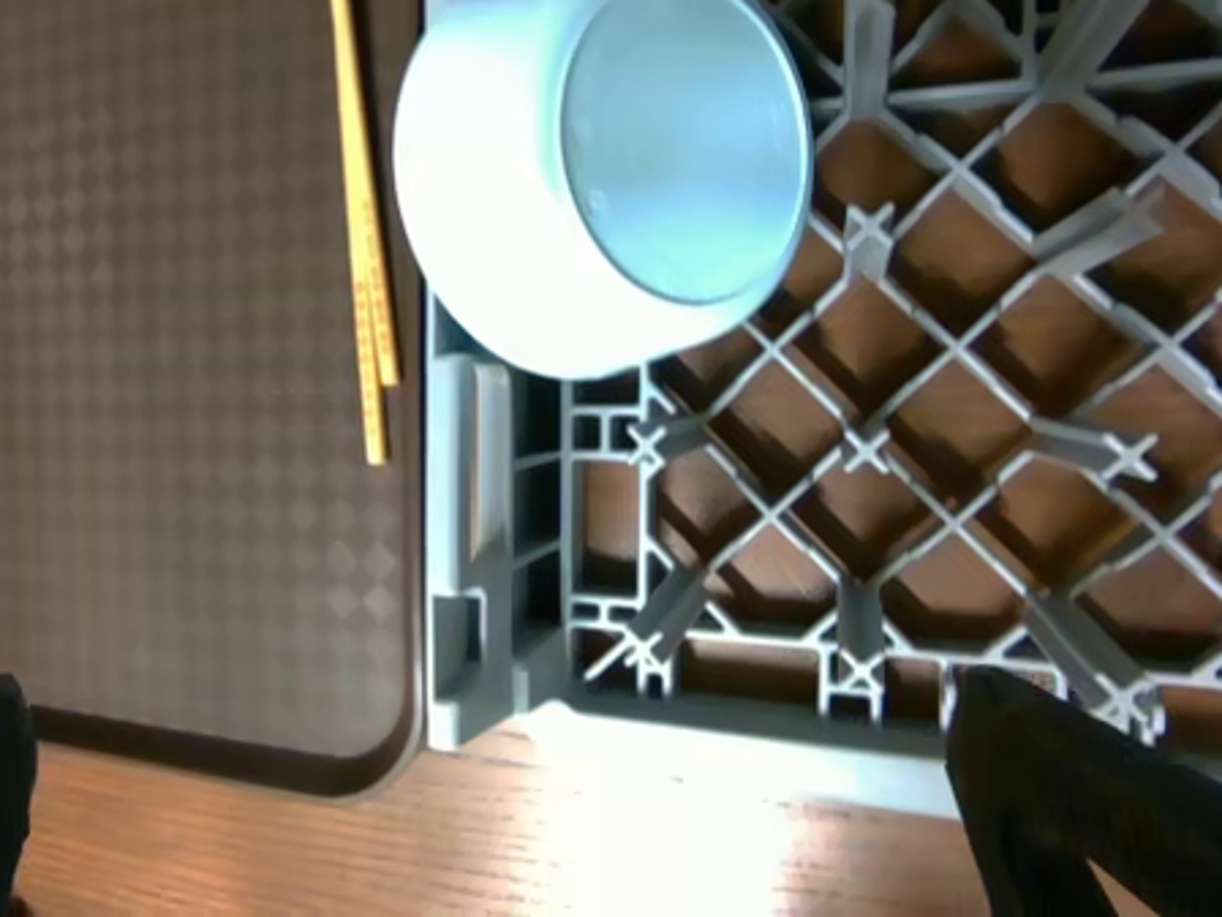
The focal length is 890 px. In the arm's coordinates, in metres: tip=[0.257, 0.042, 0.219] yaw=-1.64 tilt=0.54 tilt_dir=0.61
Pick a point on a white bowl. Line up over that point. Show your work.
White bowl: pixel (602, 129)
Going straight down, the gripper lands at: (735, 512)
Gap right in the image ~ -0.017 m
Gap up in the image ~ 0.100 m
Image right, in the arm's axes = (cos(yaw), sin(yaw)) = (cos(-1.64), sin(-1.64)) = (-0.069, -0.998)
Image up, in the arm's axes = (-sin(yaw), cos(yaw)) = (0.998, -0.069)
Move = gap right * image right + gap up * image up = -0.017 * (-0.069, -0.998) + 0.100 * (0.998, -0.069) = (0.101, 0.010) m
Target = tip + move = (0.257, 0.042) + (0.101, 0.010) = (0.358, 0.052) m
Distance to move = sqrt(0.101**2 + 0.010**2) = 0.101 m
Lined up to begin with (within 0.02 m)? 0.101 >= 0.02, so no
